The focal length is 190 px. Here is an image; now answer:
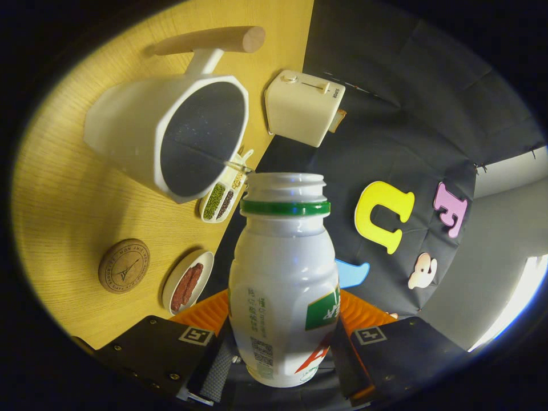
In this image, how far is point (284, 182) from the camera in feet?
0.246

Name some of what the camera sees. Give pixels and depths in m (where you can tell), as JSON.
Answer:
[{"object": "light wood-grain tabletop", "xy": [64, 188]}, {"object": "black cloth wall", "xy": [401, 114], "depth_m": 0.778}, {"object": "plain grey wall", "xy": [510, 228]}]

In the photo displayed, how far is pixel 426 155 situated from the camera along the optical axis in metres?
0.778

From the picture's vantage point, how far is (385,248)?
2.467 ft

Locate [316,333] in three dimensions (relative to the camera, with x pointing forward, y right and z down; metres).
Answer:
(0.070, 0.020, 0.073)

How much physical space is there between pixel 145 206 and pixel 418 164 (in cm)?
113.7

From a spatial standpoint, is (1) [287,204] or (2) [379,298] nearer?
(1) [287,204]

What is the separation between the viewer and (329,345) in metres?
0.077

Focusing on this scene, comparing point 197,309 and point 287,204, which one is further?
point 197,309

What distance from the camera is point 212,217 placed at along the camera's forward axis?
45.0 centimetres

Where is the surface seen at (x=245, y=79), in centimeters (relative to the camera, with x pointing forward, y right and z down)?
(29.1, -6.3, -29.0)

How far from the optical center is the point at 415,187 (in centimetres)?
77.0

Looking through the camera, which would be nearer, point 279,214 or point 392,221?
point 279,214

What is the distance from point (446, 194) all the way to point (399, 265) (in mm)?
594

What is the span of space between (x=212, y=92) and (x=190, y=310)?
14.9 centimetres

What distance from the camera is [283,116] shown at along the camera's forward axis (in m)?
0.465

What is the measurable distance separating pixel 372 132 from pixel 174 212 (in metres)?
0.915

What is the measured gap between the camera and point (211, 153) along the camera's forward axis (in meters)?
0.124
